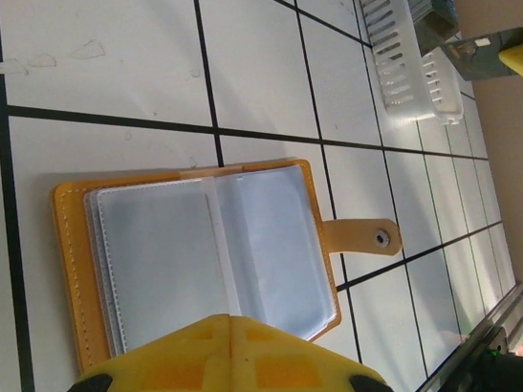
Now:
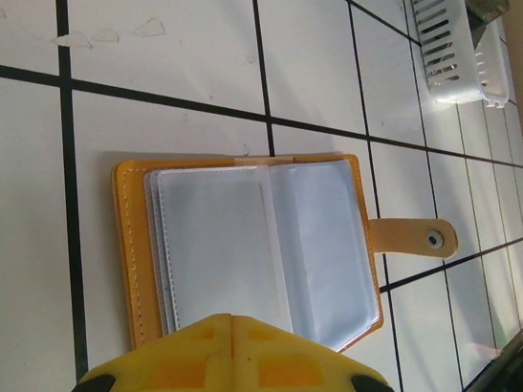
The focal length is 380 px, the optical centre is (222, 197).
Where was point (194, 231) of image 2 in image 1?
[138, 246]
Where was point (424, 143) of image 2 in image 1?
[380, 143]
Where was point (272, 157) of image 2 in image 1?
[220, 167]
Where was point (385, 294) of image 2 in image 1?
[344, 291]
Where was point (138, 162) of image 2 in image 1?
[77, 183]
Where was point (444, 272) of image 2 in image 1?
[404, 265]
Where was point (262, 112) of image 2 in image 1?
[209, 124]
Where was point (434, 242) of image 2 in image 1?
[381, 241]
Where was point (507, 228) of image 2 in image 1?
[468, 219]
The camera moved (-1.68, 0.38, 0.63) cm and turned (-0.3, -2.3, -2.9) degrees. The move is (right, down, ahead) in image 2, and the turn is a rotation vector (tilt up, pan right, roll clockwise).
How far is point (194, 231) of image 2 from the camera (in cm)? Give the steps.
In image 1: (138, 246)
Lens distortion: small
Without the rotation = (138, 246) rotated by (0.3, 2.3, 2.9) degrees = (152, 240)
Shift in x = 152 - 194 = -42 px
Pixels from centre = 152 - 222 = -70 px
Depth = (focal length * move right - pixels from centre * move ahead) / shift = (380 * (-1.68) - (-70) * 0.63) / (-42) = (-638.4 - (-44.1)) / (-42) = -594.3 / (-42) = 14.1 cm
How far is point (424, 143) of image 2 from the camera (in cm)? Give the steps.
In image 1: (380, 143)
Lens distortion: small
Without the rotation = (380, 143) rotated by (0.3, 2.3, 2.9) degrees = (401, 149)
Shift in x = 401 - 424 = -23 px
Pixels from centre = 401 - 222 = 179 px
Depth = (focal length * move right - pixels from centre * move ahead) / shift = (380 * (-1.68) - 179 * 0.63) / (-23) = (-638.4 - 112.77) / (-23) = -751.17 / (-23) = 32.7 cm
